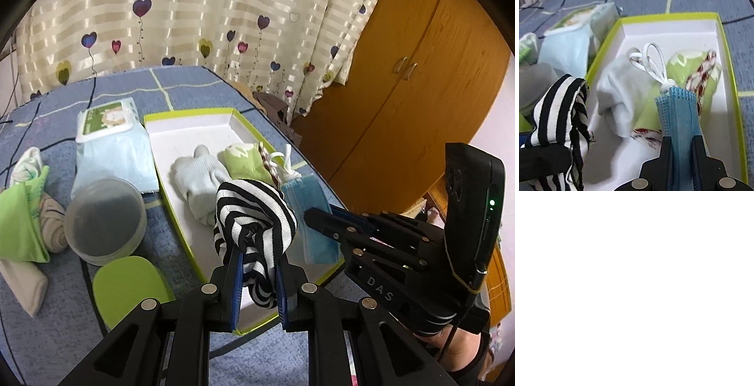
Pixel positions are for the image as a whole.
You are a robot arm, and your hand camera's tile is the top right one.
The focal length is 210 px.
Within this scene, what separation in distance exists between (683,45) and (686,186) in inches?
8.54

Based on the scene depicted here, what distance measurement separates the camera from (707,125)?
18.9 cm

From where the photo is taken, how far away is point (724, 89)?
0.21 meters

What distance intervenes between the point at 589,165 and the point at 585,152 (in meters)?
0.07

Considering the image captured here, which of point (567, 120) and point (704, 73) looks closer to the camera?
point (567, 120)

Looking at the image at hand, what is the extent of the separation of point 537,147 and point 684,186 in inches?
3.44

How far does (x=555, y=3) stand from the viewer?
595mm

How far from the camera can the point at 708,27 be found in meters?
0.29

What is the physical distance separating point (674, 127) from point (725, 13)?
0.975ft

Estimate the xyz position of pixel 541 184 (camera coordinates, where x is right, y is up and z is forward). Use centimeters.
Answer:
(-6.1, -5.4, 11.2)

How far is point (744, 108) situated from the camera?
7.57 inches

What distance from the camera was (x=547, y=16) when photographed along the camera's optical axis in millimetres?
525

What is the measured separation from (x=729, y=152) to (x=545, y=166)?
0.14 m

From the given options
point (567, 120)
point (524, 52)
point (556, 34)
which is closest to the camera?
point (567, 120)

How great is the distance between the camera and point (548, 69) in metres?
0.22

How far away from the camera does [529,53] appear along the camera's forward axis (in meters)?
0.29

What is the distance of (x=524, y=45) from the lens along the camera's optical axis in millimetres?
321

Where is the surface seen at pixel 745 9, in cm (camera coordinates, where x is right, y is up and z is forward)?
(18.5, 15.3, 30.7)

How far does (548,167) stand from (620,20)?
0.845 feet

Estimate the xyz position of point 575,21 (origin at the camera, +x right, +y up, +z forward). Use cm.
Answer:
(-8.3, 9.5, 25.7)

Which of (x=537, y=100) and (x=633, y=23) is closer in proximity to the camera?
(x=537, y=100)

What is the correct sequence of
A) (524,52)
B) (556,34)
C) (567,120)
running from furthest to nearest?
(524,52), (556,34), (567,120)
